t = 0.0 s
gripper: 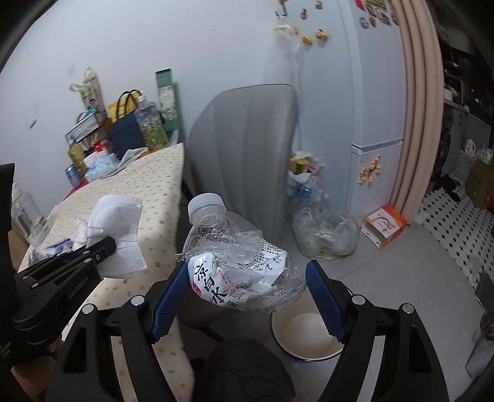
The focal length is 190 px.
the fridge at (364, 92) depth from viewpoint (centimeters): 55
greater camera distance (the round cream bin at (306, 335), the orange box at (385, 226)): orange box
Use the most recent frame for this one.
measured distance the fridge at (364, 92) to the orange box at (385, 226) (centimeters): 78
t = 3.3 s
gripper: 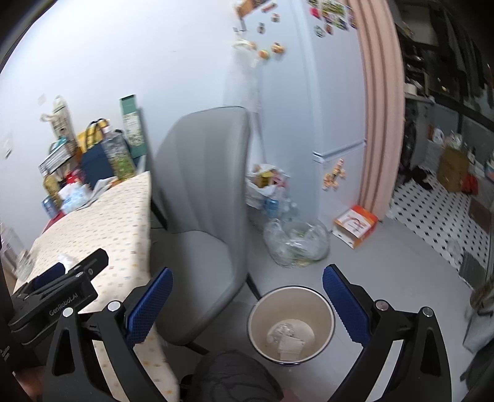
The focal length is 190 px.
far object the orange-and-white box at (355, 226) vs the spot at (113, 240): orange-and-white box at (355, 226)
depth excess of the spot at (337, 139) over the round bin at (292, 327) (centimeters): 20
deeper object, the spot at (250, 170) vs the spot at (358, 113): spot at (250, 170)
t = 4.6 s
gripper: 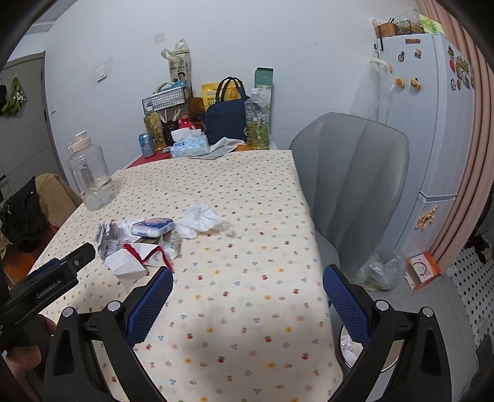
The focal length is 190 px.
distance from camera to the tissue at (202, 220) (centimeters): 31
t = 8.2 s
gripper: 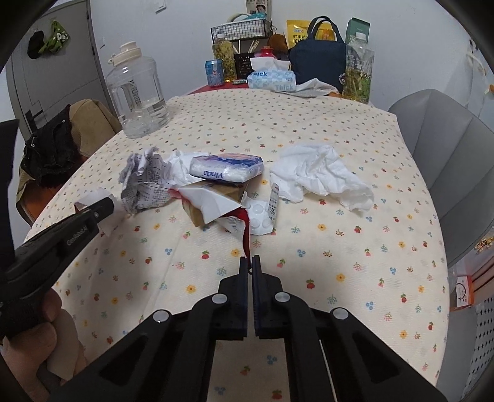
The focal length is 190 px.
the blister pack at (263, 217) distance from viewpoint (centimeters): 16
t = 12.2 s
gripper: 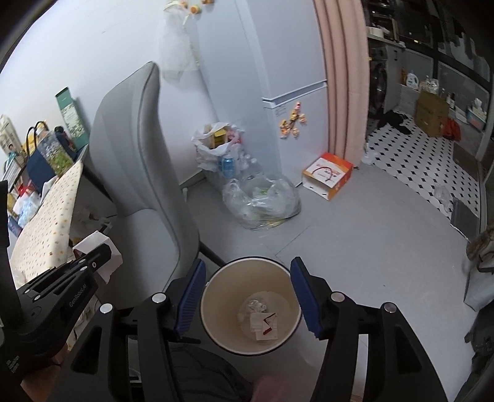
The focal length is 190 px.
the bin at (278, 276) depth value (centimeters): 48
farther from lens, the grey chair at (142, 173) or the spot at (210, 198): spot at (210, 198)
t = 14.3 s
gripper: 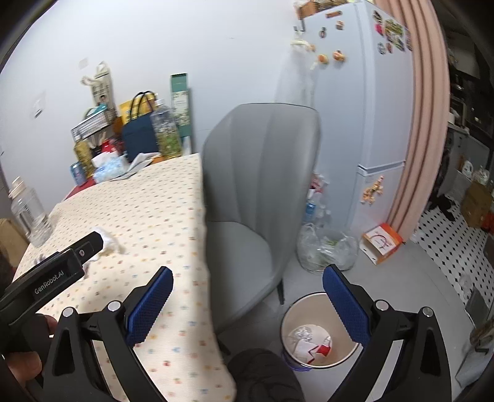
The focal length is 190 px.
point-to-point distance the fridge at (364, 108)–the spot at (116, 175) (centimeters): 106
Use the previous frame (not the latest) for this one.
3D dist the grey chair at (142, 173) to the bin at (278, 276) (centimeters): 40
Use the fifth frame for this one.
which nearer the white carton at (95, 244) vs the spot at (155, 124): white carton at (95, 244)
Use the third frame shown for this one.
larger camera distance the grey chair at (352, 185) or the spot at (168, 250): grey chair at (352, 185)
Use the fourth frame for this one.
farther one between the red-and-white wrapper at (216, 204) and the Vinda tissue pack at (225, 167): Vinda tissue pack
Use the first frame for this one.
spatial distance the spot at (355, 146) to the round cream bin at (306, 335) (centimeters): 82
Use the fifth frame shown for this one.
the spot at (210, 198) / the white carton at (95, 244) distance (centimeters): 109
